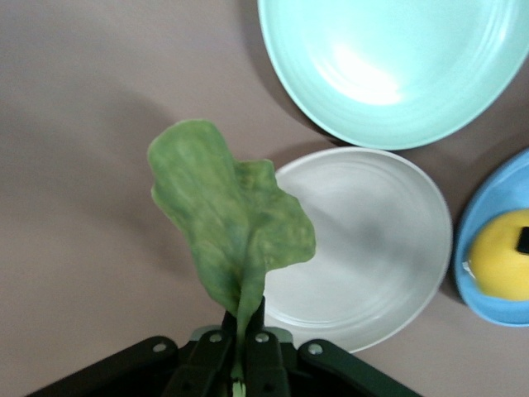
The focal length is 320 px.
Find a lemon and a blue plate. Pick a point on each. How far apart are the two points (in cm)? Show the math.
Lemon: at (498, 255), depth: about 25.4 cm
Blue plate: at (504, 193), depth: about 27.5 cm
Difference across the image: about 5.4 cm
Depth difference = 27.5 - 25.4 = 2.1 cm
Distance = sqrt(difference across the image^2 + depth difference^2) = sqrt(5.4^2 + 2.1^2) = 5.8 cm
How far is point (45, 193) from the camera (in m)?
0.235
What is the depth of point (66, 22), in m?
0.202
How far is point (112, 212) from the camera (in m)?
0.247
